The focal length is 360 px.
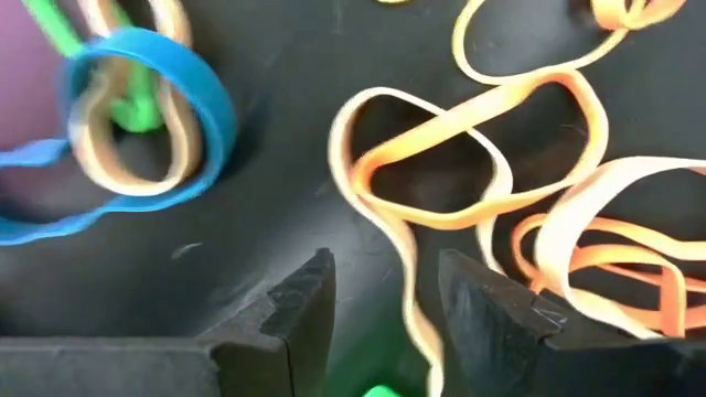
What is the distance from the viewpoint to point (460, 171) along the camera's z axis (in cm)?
11.6

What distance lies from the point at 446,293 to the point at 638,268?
0.063 meters

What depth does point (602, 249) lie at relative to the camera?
0.346 feet

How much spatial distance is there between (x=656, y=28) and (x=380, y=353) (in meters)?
0.140

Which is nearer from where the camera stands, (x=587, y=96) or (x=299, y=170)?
(x=587, y=96)

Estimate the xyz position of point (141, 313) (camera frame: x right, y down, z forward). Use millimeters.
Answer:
(-102, 53, 169)

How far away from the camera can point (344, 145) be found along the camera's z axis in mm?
115

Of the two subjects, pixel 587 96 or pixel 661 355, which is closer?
pixel 661 355

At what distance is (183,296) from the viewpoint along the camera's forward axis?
15.9 cm

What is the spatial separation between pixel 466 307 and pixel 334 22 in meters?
0.090

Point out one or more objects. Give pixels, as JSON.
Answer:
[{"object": "tan band", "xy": [409, 267]}]

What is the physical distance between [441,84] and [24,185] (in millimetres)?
177

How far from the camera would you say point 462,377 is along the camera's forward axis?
144mm

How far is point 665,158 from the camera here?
9.5 centimetres

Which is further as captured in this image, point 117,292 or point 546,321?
point 117,292

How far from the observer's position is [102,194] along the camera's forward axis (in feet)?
0.478

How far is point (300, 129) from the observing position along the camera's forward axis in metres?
0.122

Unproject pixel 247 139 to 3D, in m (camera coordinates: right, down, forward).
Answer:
(-0.039, -0.022, 0.128)
